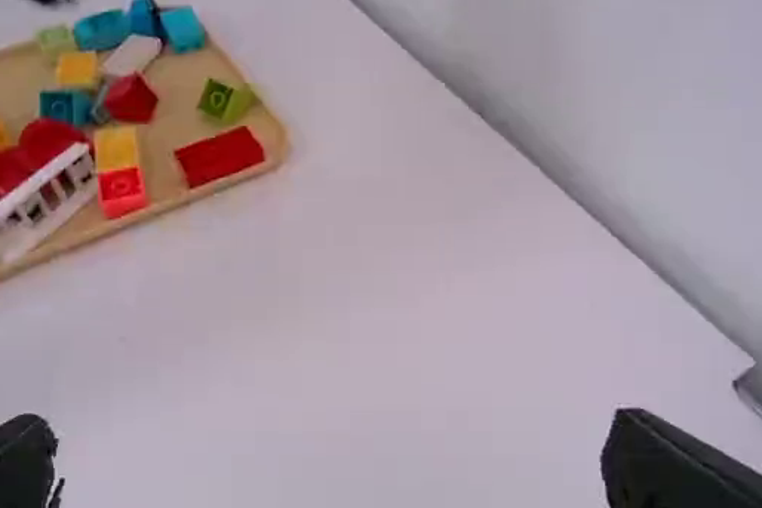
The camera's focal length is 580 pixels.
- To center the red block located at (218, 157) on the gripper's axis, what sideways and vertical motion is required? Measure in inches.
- It's 3.5 in to the left and 2.9 in down.
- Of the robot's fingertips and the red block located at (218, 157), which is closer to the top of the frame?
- The red block located at (218, 157) is closer to the top edge than the robot's fingertips.
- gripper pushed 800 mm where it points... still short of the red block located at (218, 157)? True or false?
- False
